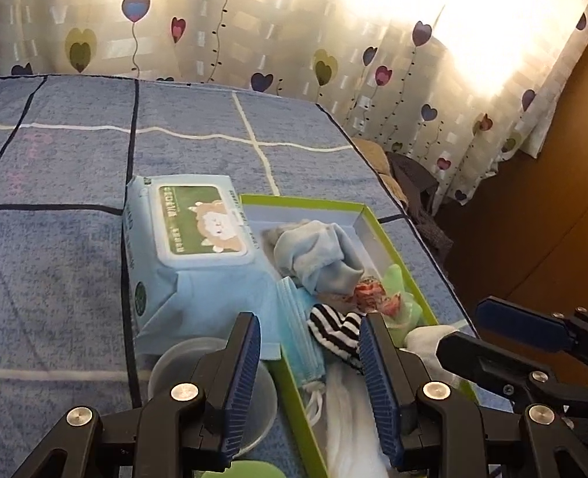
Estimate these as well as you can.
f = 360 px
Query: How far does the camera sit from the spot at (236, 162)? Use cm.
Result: Roughly 43.3 cm.
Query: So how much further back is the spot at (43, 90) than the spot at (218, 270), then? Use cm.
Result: 17.7 cm farther.
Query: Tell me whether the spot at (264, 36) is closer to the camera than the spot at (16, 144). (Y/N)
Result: N
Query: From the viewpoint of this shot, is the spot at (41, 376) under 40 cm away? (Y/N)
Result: Y
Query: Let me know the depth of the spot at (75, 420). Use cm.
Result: I'd estimate 6.4 cm.
